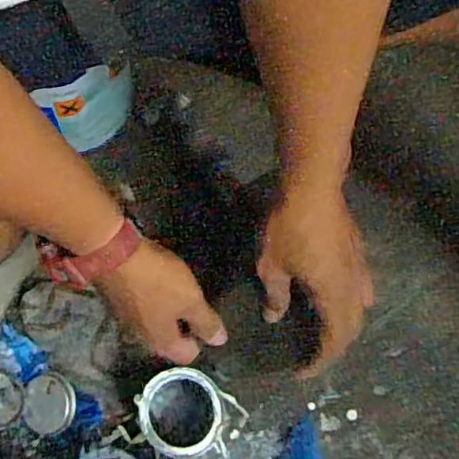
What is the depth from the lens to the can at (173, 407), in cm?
55.6
